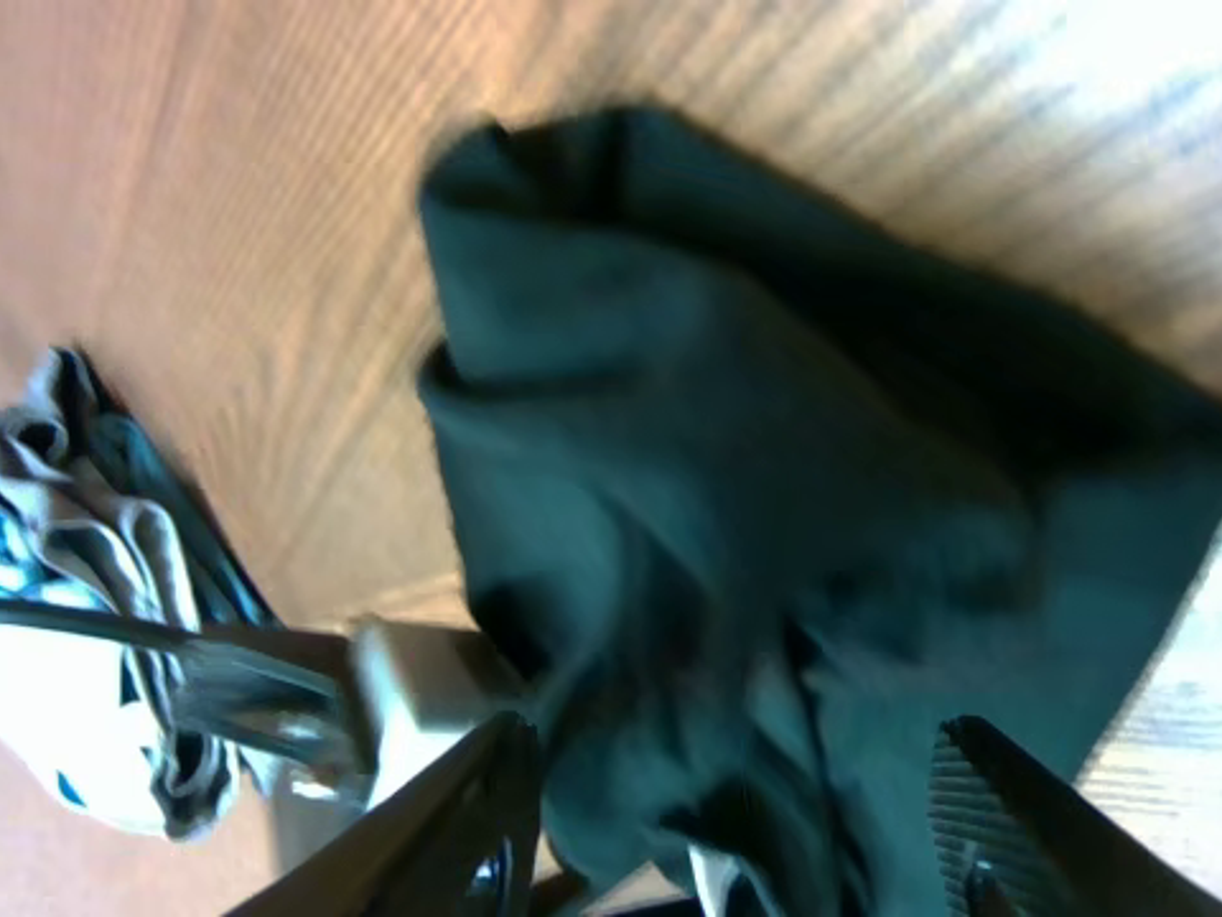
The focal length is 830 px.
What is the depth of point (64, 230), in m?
0.430
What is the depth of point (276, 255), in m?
0.309
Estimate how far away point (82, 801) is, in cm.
54.0
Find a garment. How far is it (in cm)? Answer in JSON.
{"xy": [838, 495], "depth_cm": 17.5}
